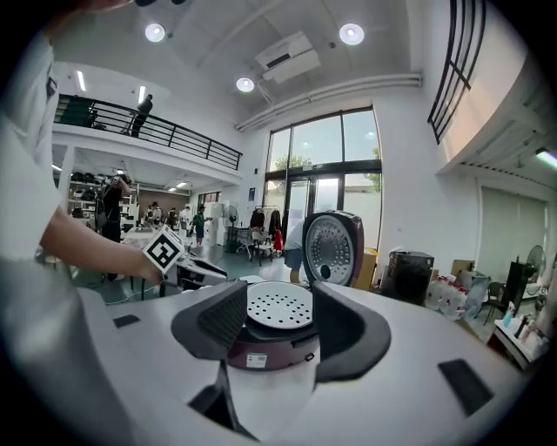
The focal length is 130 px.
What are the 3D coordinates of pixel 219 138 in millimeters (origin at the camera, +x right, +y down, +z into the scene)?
(-2195, -2990, 4190)

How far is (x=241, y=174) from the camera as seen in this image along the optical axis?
4.995 meters

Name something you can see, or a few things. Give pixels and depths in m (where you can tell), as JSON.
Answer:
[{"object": "lid", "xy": [332, 247], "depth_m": 0.390}, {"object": "cooker", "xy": [270, 340]}]

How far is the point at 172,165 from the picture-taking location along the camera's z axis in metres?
3.048

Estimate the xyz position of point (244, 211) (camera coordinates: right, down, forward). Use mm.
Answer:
(-1268, -284, 4797)

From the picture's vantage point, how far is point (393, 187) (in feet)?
7.303

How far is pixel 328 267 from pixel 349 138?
394.4 centimetres

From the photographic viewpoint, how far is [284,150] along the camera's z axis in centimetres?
425.2

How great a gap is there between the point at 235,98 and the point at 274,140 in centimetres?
255.7

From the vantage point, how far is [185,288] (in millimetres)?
259

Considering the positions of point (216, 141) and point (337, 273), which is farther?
point (216, 141)

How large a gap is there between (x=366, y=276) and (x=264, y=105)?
6.291 m

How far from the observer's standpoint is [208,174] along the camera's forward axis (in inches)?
158.07

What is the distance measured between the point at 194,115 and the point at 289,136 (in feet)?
11.041

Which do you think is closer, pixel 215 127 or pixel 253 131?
pixel 215 127

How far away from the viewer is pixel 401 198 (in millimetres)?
2128

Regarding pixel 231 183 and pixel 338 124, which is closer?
pixel 338 124

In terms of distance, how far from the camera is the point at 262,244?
3.622m
